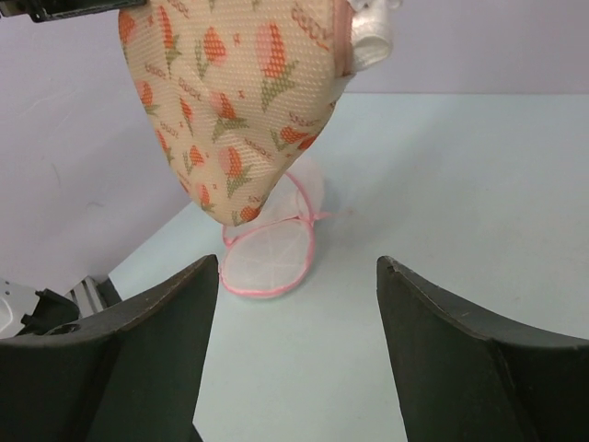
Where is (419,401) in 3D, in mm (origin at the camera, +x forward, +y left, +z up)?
(97, -33, -48)

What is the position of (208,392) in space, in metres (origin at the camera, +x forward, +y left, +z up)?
(0.443, 0.112, -0.210)

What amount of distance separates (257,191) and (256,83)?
98 mm

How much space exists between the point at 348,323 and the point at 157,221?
608 millimetres

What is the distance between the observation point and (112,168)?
0.78 metres

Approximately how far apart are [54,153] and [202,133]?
610mm

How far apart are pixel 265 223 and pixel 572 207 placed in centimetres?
41.4

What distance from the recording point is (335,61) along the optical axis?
0.17 m

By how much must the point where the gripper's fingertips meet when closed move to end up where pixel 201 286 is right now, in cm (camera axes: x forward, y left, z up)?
(-2.6, 3.2, -0.5)

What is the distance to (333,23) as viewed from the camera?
15.7 centimetres

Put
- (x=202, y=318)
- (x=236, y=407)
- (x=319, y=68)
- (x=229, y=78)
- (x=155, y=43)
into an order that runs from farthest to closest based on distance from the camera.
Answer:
(x=236, y=407) → (x=155, y=43) → (x=229, y=78) → (x=319, y=68) → (x=202, y=318)

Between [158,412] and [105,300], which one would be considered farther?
[105,300]

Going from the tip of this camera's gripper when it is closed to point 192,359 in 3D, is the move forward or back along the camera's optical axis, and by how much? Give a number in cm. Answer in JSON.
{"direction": "back", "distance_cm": 3.5}

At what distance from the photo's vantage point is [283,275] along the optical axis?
524mm

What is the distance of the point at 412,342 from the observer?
3.98 inches

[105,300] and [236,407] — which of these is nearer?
[236,407]

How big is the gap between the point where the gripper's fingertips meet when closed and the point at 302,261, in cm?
37.6

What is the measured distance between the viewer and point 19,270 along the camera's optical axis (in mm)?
729

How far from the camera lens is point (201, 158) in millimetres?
289

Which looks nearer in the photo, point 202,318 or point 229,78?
point 202,318

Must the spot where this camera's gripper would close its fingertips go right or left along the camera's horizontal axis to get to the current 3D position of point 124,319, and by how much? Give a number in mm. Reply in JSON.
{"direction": "left", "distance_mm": 39}

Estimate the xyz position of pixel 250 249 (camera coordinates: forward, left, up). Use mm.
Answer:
(588, 78, -42)

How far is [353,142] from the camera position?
71.6 centimetres

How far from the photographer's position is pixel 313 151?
0.76 metres

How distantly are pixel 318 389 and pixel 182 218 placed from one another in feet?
1.79

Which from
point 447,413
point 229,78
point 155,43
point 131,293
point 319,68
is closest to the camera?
point 447,413

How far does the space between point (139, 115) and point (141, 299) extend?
0.79 m
